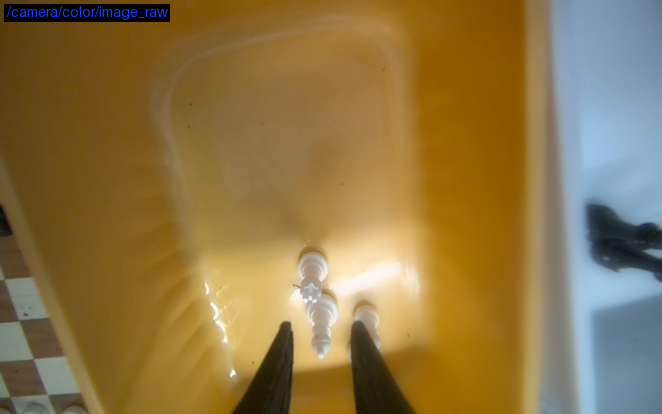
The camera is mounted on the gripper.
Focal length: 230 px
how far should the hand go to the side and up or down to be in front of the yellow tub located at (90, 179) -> left by 92 mm; up by 54 mm
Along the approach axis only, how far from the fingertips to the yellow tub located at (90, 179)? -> roughly 27 mm
